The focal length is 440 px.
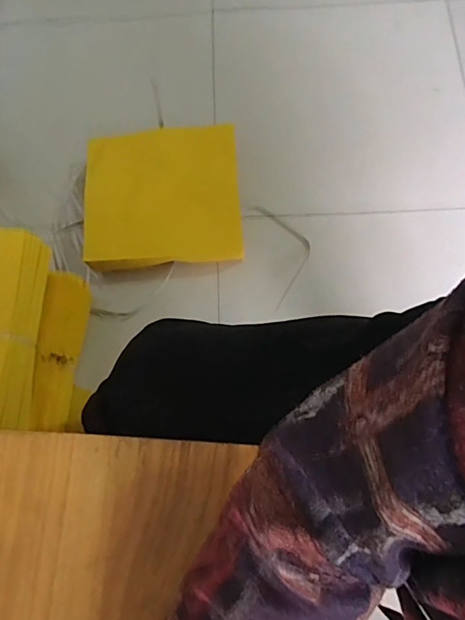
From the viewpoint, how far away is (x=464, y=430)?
0.165 m

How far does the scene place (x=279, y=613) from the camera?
23.6 centimetres

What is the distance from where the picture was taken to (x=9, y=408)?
2.054ft

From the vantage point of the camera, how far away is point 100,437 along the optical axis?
39.0 cm

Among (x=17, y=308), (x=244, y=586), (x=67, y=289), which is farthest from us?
(x=67, y=289)

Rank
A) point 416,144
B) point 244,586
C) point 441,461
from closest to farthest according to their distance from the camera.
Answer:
point 441,461, point 244,586, point 416,144

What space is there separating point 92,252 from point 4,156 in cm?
38.0

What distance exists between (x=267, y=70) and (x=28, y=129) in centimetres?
60.1

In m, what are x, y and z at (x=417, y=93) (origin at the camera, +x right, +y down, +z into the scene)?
(0.451, -0.530, 1.087)

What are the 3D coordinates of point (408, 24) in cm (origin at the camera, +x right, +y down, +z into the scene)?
(43.0, -69.6, 108.5)

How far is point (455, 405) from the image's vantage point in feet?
0.553

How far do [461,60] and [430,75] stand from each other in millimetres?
76

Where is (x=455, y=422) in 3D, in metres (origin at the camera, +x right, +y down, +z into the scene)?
(0.084, 0.042, 0.168)

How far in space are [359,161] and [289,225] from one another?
0.313 m

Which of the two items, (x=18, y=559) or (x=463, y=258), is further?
(x=463, y=258)

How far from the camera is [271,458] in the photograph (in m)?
0.247

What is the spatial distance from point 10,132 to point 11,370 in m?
0.653

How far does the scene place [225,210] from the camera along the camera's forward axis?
35.96 inches

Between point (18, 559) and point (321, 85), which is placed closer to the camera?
point (18, 559)

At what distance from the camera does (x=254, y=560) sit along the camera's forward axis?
0.782ft

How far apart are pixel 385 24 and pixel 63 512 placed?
124.6cm

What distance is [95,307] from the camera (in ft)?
3.050
